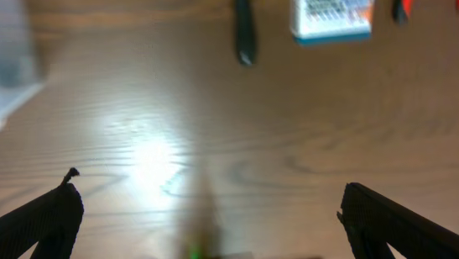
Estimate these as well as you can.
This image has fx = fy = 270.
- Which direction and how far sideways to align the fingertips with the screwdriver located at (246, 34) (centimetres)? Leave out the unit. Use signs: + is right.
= +3.7
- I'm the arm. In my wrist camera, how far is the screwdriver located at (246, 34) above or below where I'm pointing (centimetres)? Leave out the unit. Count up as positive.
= +2.2
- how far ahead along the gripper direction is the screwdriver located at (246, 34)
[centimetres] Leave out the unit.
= 21.3
